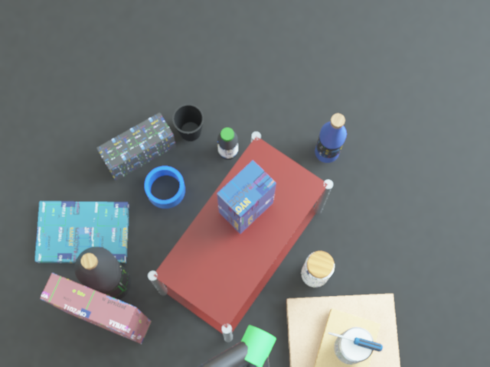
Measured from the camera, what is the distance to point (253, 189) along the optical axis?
1555 mm

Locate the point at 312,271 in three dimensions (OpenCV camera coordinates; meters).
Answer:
(0.150, 0.194, 1.790)

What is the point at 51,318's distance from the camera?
1895 millimetres

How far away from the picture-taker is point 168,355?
1875 mm

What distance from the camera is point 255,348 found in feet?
4.588

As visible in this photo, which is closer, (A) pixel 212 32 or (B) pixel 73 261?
(B) pixel 73 261

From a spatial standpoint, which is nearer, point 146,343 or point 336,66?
point 146,343

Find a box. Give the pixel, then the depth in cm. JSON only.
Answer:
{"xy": [246, 196], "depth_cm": 155.1}

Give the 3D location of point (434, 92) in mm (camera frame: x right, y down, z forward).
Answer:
(479, -229, 2049)

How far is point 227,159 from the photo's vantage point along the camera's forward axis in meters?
1.996

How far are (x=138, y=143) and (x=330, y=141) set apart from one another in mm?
447

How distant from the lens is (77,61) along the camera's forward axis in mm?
2065

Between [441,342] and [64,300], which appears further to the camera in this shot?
[441,342]

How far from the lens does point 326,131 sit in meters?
1.844

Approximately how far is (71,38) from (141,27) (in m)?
0.181

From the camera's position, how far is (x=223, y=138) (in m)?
1.877

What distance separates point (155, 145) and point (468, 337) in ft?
2.817

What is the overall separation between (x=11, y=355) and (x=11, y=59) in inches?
29.28
